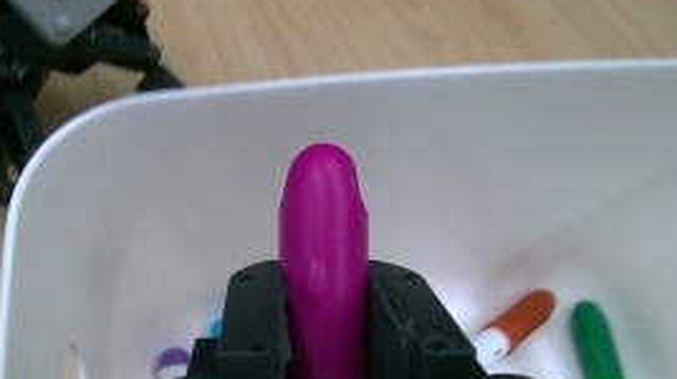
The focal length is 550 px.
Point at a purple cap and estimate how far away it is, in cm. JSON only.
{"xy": [324, 210], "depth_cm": 9.5}
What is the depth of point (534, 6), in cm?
40.4
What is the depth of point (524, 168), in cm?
19.9
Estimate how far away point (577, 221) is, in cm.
24.0
